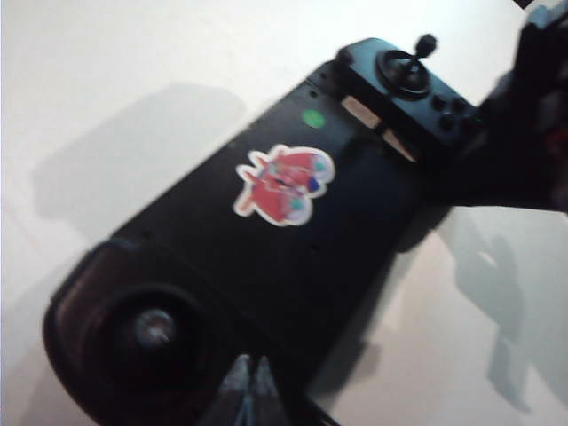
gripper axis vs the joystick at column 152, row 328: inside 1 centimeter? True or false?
False
